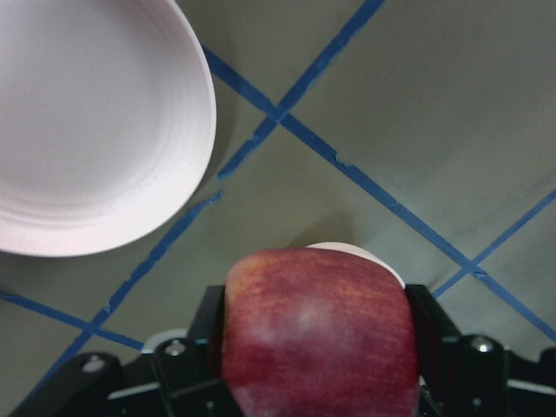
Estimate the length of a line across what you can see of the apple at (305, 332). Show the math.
Actual span: about 6.5 cm
Edge pixels: (223, 332), (413, 332)
Span in pixels = 413 - 223 = 190 px
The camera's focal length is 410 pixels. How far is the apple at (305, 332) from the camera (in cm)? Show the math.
Depth = focal length * actual span / span in pixels = 410 * 6.5 / 190 = 14.0 cm
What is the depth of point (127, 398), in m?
0.099
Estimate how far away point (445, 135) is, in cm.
30.4
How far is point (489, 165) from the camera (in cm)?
32.6
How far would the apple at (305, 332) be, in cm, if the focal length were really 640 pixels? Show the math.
Depth = focal length * actual span / span in pixels = 640 * 6.5 / 190 = 21.9 cm
